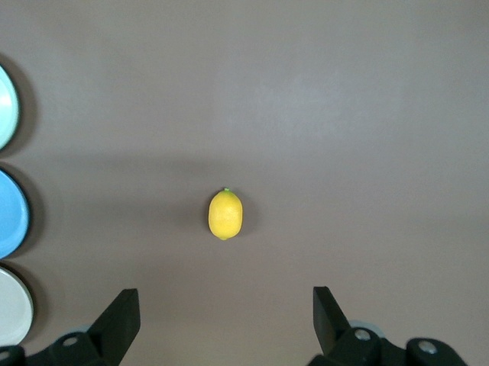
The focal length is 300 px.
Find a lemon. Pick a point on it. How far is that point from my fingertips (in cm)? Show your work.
Where the fingertips would meet: pixel (226, 291), depth ≈ 16.4 cm
Lemon: pixel (226, 207), depth ≈ 51.1 cm
Forward = object depth − fingertip depth = 51.1 − 16.4 = 34.7 cm
Right of the fingertips ≈ -2.4 cm
Down from the fingertips ≈ -1.9 cm
Distance = √(forward² + right² + down²) = √(34.7² + (-2.4)² + (-1.9)²) = 34.8 cm
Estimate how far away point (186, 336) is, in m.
0.619
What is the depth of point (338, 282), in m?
0.591
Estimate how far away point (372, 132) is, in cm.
53.6
